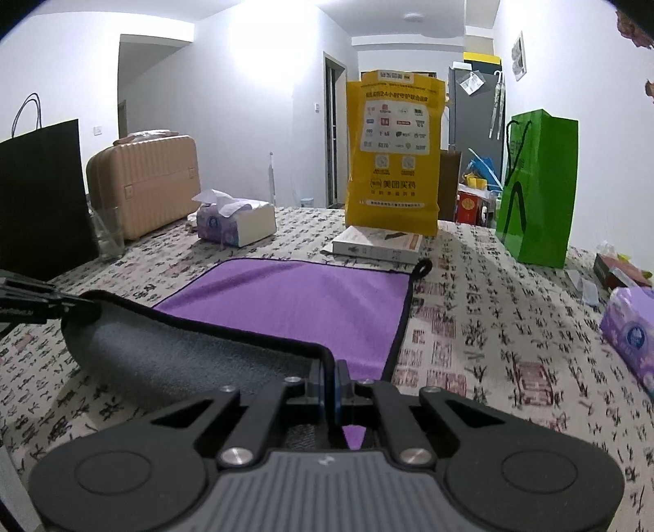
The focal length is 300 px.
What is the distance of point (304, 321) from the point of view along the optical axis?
300 mm

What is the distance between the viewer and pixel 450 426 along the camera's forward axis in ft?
0.21

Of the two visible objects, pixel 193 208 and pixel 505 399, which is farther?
pixel 193 208

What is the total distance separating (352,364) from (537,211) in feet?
1.33

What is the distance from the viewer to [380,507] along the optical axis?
0.04 metres

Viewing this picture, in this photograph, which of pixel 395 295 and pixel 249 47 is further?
pixel 249 47

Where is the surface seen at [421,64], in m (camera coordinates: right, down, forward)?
(1.375, -3.428, 3.397)

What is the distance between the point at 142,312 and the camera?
0.20 meters

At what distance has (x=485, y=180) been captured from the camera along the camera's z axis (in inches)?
83.23

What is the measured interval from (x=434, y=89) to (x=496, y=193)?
155.5 cm

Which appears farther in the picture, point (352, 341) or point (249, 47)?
point (249, 47)

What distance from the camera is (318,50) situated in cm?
261.7

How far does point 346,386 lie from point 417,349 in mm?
180

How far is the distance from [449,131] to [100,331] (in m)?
3.15

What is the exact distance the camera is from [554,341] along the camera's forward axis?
0.835 ft

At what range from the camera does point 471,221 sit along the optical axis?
174.0cm

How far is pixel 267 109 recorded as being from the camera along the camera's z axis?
2.52 metres

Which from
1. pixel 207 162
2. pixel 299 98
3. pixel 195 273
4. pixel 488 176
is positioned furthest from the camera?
pixel 207 162

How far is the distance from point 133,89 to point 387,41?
12.100ft

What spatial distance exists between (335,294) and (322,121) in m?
3.42

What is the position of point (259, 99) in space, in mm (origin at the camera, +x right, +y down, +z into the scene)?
(-677, -1926, 2492)

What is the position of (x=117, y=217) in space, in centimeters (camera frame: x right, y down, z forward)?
(-42.7, -15.7, 49.1)

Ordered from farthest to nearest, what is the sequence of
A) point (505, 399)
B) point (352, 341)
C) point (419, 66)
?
point (419, 66) > point (352, 341) > point (505, 399)
